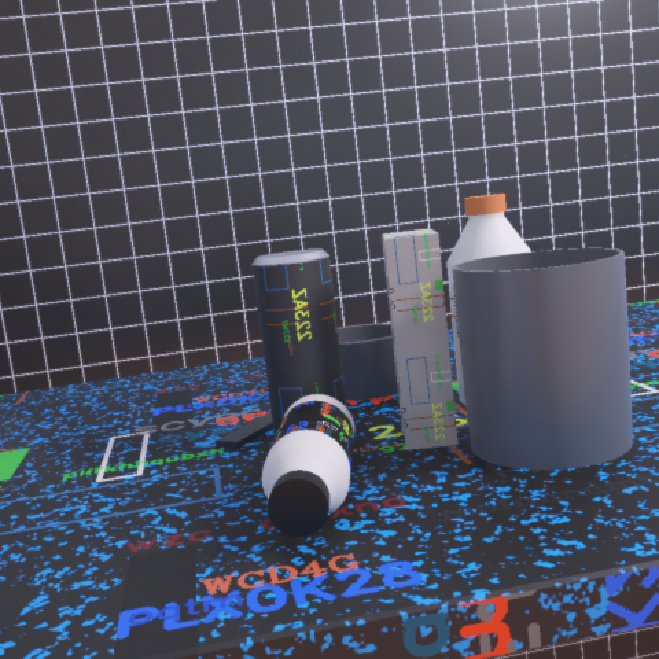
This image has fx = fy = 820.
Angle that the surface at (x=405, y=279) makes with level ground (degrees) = 90
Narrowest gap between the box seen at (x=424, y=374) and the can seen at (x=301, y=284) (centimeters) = 3.7
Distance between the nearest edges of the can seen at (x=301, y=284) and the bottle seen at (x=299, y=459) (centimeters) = 2.6
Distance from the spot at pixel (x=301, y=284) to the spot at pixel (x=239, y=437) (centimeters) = 13.1
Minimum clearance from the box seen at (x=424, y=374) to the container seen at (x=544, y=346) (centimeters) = 0.7
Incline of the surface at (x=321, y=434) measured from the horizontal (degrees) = 27
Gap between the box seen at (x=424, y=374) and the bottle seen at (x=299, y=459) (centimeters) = 3.4
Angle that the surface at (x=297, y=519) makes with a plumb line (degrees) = 0
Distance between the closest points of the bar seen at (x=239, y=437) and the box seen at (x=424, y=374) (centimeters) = 10.2
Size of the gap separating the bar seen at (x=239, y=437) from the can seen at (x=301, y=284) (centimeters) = 2.2
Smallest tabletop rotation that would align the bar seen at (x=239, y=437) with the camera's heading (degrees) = 29
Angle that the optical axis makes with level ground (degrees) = 9
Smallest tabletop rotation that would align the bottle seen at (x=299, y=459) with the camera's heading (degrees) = 5
